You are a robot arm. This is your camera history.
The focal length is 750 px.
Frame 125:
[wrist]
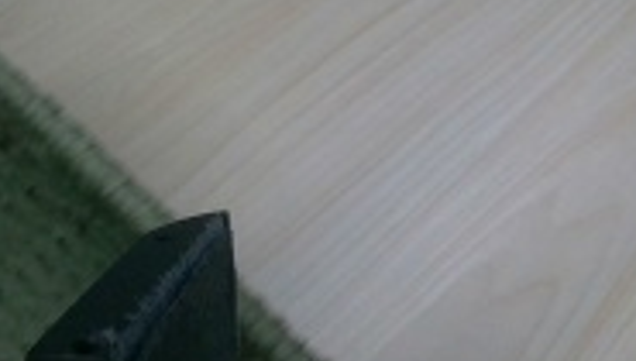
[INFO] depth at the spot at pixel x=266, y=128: 0.306m
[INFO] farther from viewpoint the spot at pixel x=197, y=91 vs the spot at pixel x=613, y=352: the spot at pixel x=197, y=91
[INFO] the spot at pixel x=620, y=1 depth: 0.324m
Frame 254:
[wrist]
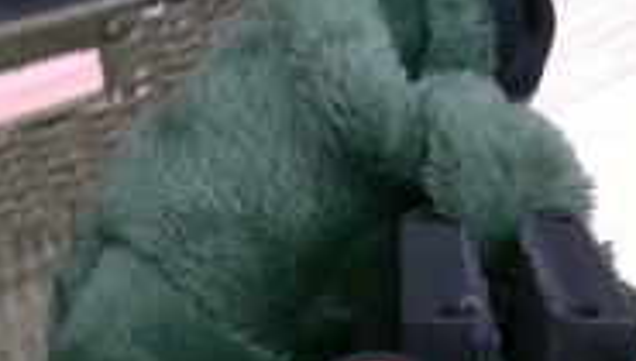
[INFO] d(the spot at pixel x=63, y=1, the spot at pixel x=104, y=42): 1.378m
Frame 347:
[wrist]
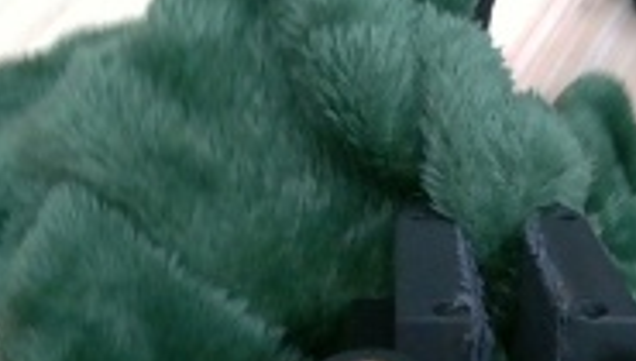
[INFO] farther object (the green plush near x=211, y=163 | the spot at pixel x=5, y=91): the spot at pixel x=5, y=91
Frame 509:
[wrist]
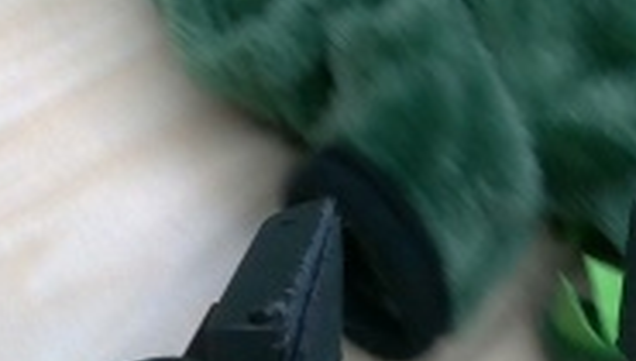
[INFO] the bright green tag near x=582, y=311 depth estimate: 0.159m
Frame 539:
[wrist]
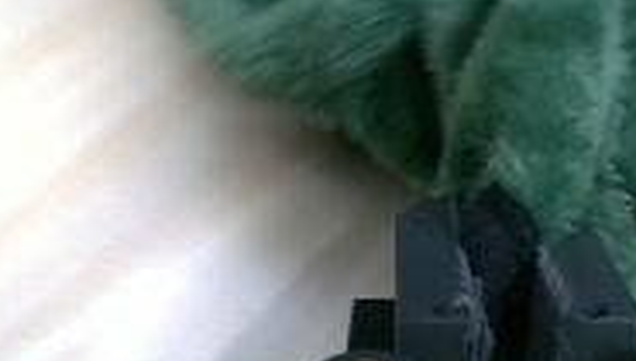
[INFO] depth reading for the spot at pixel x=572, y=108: 0.092m
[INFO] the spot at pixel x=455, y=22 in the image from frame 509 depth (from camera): 0.151m
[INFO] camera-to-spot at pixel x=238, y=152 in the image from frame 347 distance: 0.110m
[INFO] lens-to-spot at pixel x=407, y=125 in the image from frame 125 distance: 0.299m
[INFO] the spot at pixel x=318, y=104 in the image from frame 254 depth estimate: 0.112m
